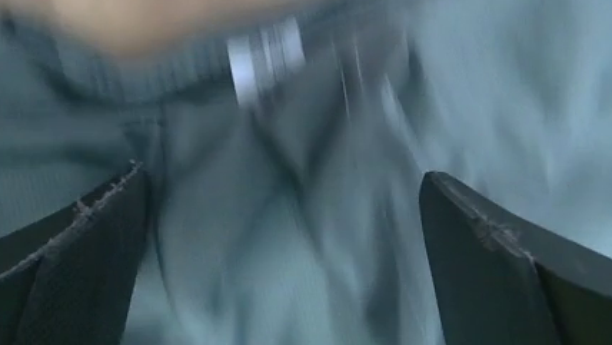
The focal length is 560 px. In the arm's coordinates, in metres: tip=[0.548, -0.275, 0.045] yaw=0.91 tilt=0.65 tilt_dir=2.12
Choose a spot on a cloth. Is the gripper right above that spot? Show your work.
Cloth: pixel (272, 246)
Spot straight below the gripper: (279, 161)
Error right in the image ≈ -0.003 m
Error up in the image ≈ -0.026 m
Image right, in the arm's axes = (cos(yaw), sin(yaw)) = (cos(0.91), sin(0.91)) = (0.614, 0.790)
Image up, in the arm's axes = (-sin(yaw), cos(yaw)) = (-0.790, 0.614)
Move = error right · image right + error up · image up = -0.003 · (0.614, 0.790) + (-0.026) · (-0.790, 0.614) = (0.019, -0.018) m
New position = tip + move = (0.548, -0.275) + (0.019, -0.018) = (0.567, -0.293) m
Length of the move = √(0.019² + (-0.018)²) = 0.026 m
Lined up (within 0.02 m)? 0.026 ≥ 0.02, so no
